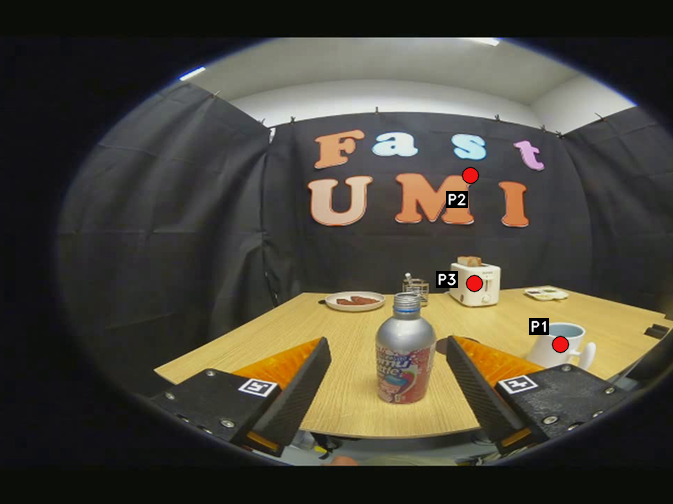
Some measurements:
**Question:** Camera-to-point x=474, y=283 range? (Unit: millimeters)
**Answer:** 575 mm

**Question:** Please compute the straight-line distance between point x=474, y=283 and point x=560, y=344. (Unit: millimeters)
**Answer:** 428 mm

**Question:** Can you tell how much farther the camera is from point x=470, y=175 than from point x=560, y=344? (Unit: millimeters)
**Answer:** 611 mm

